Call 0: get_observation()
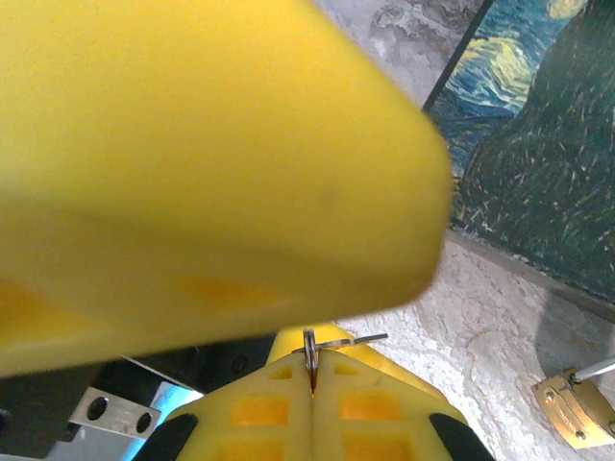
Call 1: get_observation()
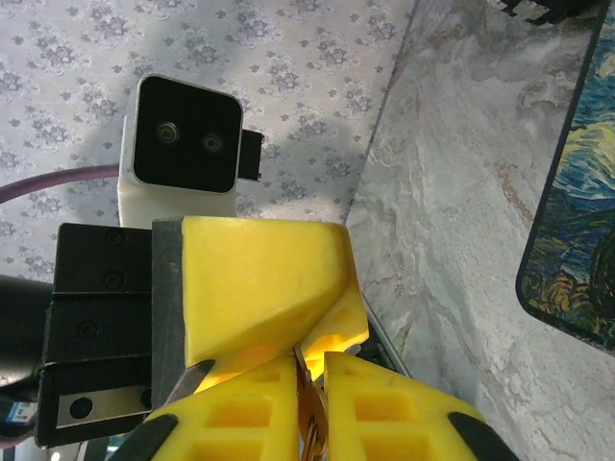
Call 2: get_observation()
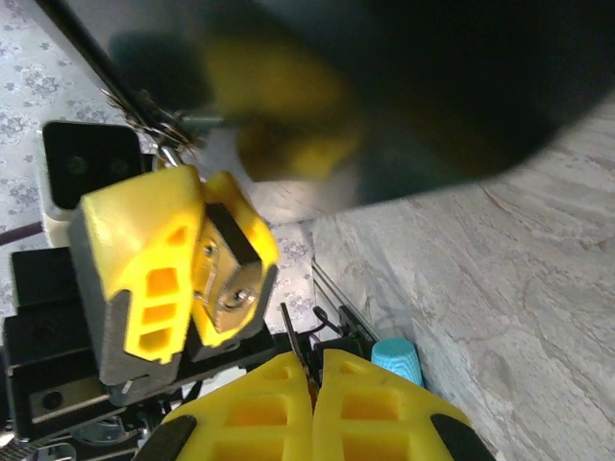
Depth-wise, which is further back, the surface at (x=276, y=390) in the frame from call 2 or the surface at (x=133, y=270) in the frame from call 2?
The surface at (x=133, y=270) in the frame from call 2.

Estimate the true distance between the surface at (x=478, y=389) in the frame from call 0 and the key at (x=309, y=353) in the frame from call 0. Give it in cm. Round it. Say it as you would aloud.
Sixteen centimetres.

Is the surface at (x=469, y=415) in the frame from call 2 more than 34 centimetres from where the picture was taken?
No.

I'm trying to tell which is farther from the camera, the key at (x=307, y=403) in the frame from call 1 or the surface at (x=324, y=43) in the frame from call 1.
The surface at (x=324, y=43) in the frame from call 1.

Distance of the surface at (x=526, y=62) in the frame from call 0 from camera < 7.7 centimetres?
No.

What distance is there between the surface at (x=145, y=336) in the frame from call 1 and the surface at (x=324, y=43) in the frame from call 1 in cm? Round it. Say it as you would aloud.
Fifty-five centimetres.

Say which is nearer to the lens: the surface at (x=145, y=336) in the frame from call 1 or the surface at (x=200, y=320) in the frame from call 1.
The surface at (x=200, y=320) in the frame from call 1.

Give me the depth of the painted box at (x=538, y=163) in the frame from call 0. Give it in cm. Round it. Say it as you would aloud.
Fourteen centimetres.

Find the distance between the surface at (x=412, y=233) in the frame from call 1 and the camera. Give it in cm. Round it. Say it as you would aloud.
Forty-three centimetres.

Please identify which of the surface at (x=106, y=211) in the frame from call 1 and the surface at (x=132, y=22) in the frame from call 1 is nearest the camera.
The surface at (x=132, y=22) in the frame from call 1.

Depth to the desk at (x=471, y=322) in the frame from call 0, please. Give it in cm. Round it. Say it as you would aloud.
Twenty-one centimetres.

